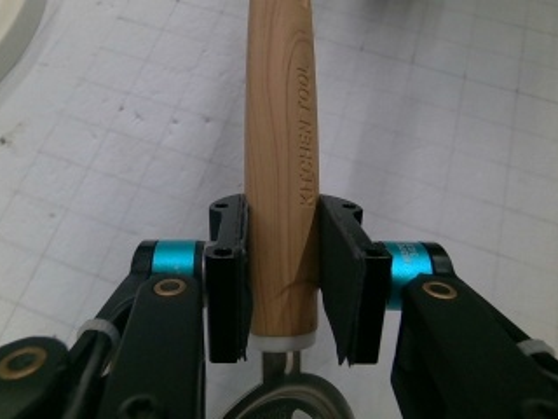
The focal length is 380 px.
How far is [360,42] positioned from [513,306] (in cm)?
13.1

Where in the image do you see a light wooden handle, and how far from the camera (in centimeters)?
(281, 131), 8.8 centimeters

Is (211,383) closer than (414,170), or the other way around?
(211,383)

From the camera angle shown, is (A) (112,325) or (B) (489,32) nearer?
(A) (112,325)

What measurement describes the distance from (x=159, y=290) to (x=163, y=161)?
0.101 meters

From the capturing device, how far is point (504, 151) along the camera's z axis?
0.170 metres

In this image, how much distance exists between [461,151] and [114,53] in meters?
0.163

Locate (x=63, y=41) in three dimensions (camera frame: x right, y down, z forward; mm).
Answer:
(-104, -81, 173)

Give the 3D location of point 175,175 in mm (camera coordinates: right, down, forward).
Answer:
(-43, -14, 155)

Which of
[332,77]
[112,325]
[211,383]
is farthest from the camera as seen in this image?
[332,77]

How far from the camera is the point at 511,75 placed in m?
0.184

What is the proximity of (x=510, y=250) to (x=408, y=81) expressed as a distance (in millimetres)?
84

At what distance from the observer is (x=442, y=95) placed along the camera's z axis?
7.00 inches

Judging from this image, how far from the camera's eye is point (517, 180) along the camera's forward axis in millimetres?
166

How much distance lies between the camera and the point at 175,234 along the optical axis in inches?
5.77

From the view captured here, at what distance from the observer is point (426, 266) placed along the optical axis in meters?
0.077

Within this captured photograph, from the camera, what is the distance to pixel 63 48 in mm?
172

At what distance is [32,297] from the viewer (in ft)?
0.440
